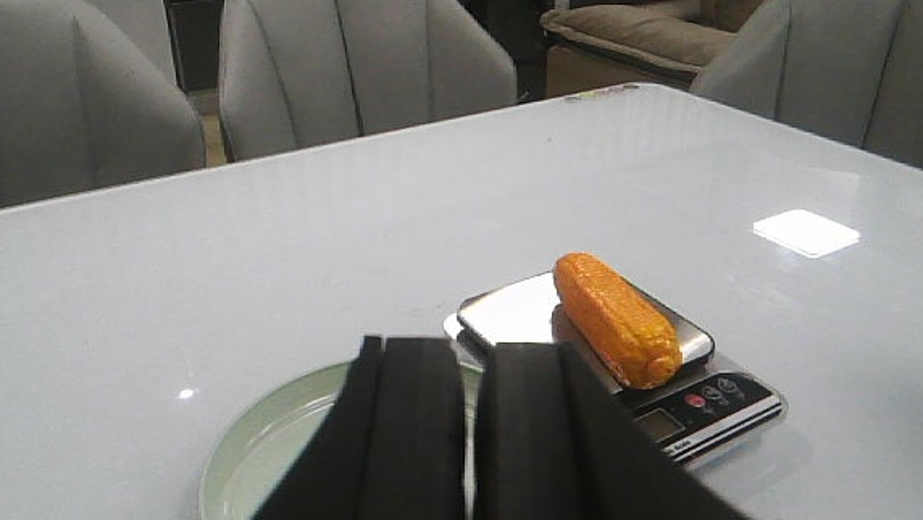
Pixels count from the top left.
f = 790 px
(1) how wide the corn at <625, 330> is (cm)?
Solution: 4.5 cm.
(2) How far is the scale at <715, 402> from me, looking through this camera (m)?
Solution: 0.499 m.
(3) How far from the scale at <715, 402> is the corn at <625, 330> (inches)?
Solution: 3.1 in.
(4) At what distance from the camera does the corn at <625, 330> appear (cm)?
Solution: 48.2 cm.
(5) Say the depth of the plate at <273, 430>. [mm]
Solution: 484 mm.
